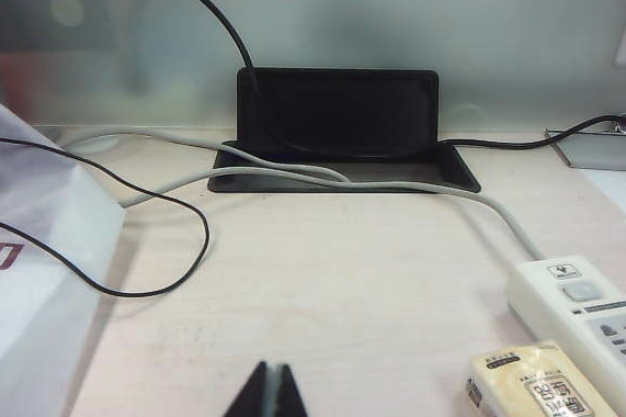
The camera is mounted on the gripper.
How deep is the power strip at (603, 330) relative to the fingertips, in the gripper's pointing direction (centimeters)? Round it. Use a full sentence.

The power strip at (603, 330) lies ahead of the gripper tips, along the gripper axis, by 14cm.

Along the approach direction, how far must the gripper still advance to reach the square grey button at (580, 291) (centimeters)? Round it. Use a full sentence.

The forward offset of the square grey button at (580, 291) from the gripper's fingertips along the tool axis is 17cm.

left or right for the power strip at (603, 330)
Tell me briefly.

The power strip at (603, 330) lies to the gripper's right.

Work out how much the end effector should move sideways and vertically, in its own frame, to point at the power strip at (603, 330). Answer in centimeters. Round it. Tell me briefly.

You'd move 16cm right and 13cm down.

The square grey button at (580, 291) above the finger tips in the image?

Yes.

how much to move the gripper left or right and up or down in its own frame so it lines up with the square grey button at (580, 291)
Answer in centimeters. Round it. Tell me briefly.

Shift 16cm right and 13cm down.

